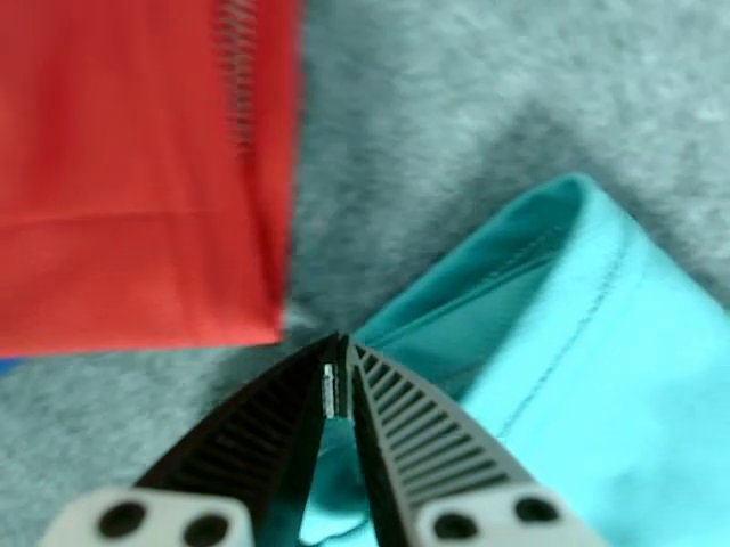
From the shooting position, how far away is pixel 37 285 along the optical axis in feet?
0.39

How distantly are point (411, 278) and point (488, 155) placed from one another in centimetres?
3.6

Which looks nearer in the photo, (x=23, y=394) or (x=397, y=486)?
(x=397, y=486)

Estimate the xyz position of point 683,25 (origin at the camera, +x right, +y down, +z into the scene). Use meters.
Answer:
(0.073, -0.054, 0.114)

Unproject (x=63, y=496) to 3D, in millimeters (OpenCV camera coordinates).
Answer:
(-85, 66, 150)

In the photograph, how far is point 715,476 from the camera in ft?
0.45

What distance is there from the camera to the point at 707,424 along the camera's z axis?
134mm

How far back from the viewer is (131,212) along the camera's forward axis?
4.74 inches

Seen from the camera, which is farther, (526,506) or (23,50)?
(23,50)

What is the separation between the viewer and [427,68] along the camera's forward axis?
0.392 feet

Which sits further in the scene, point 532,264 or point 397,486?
point 532,264

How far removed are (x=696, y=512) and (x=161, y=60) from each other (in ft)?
0.58

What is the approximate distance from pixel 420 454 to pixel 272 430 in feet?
0.09

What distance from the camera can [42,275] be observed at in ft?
0.39

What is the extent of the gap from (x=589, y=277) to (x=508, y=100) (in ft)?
0.15

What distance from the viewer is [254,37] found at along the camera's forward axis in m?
0.11

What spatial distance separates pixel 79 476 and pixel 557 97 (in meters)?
0.16

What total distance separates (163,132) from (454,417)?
87 mm

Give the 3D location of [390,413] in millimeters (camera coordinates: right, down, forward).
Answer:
(7, 28, 101)

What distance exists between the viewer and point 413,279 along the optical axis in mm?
134

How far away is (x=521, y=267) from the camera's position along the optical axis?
12.5 cm
